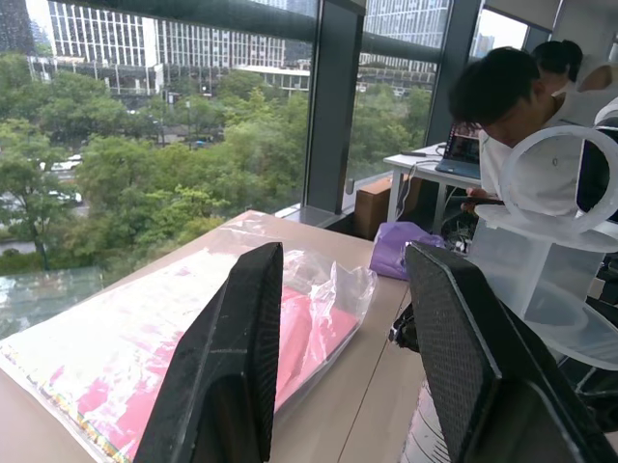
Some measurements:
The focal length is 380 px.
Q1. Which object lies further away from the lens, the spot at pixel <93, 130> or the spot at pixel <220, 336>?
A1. spot at pixel <93, 130>

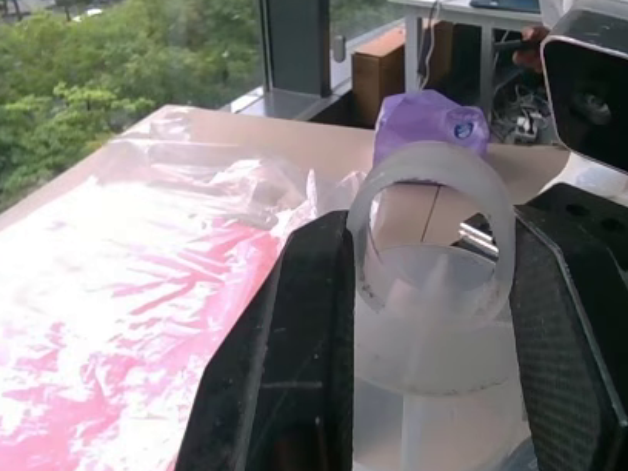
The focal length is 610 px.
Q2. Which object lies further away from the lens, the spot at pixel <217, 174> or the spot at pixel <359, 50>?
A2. spot at pixel <359, 50>

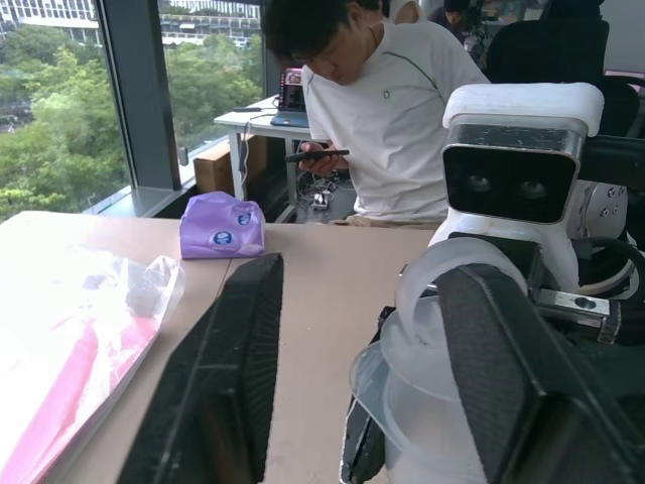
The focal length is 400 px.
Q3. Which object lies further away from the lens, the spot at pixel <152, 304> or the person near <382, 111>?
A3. person near <382, 111>

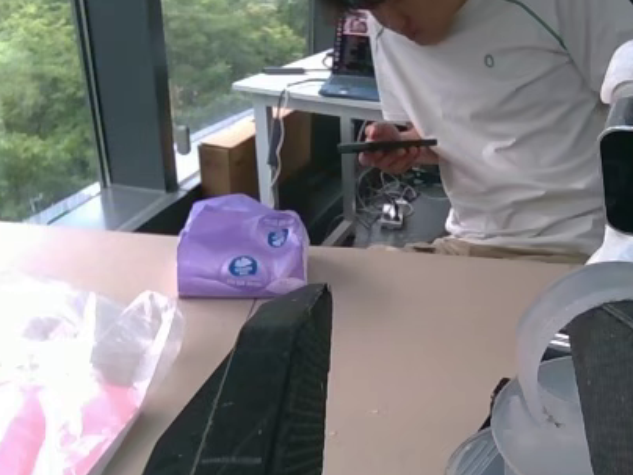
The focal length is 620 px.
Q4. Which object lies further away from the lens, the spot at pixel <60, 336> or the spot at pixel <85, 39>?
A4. spot at pixel <85, 39>

